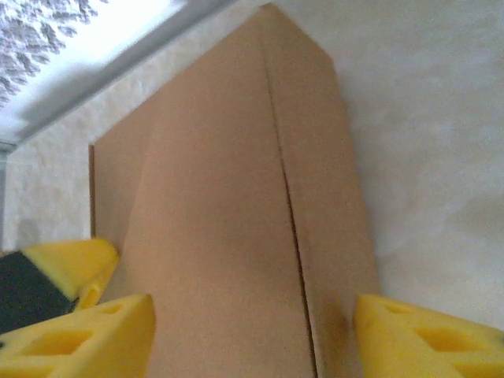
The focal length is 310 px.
[INFO] TCP to the box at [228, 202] along tool axis (metres): 0.038
[INFO] finger alignment to the box (metres; use signs: + is left and up): 0.010, 0.016
